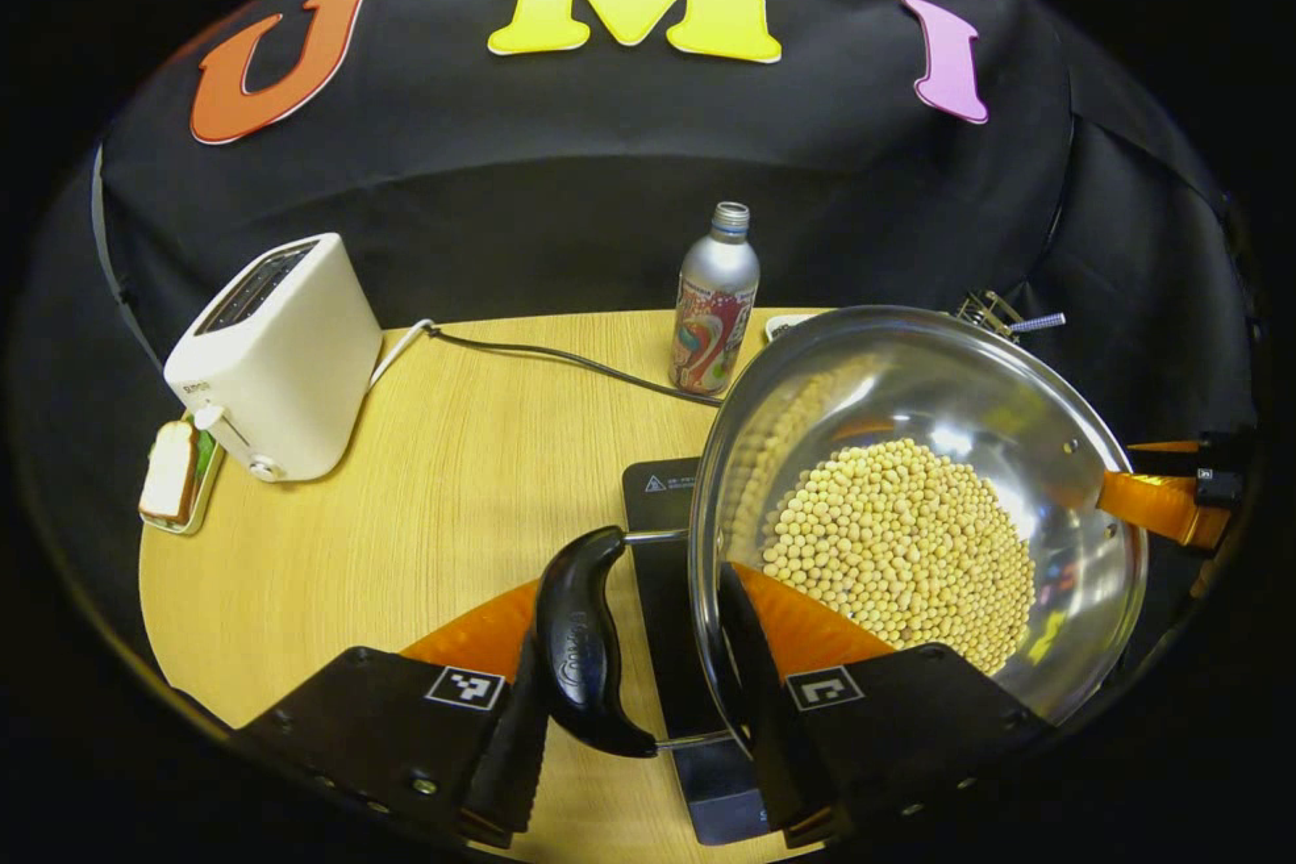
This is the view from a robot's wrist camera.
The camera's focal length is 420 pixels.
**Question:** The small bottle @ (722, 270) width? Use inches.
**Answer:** ~2.2 in

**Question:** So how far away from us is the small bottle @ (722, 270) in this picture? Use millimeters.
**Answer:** ~283 mm

